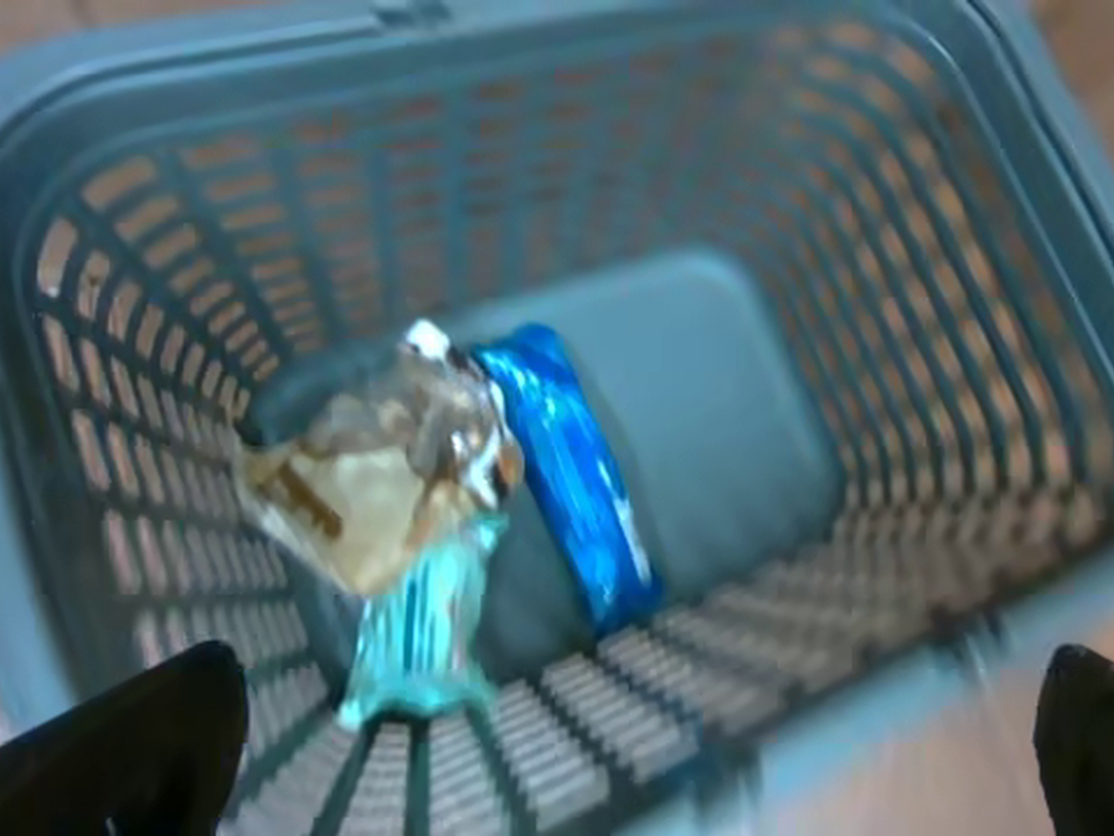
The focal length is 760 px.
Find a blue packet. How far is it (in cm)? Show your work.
Position in the image: (574, 479)
Edges: (510, 335), (635, 615)
Span in the image = √((635 - 510)² + (615 - 335)²) = 307 px
Physical span ≈ 19.3 cm
Depth = focal length × physical span / span in the image = 760 × 19.3 / 307 = 47.8 cm
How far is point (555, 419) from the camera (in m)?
0.47
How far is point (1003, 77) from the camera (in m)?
0.33
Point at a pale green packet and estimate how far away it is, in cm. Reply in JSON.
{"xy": [414, 672], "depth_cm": 41.2}
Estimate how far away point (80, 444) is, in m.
0.24
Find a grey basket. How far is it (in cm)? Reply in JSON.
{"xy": [785, 193], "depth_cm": 47.7}
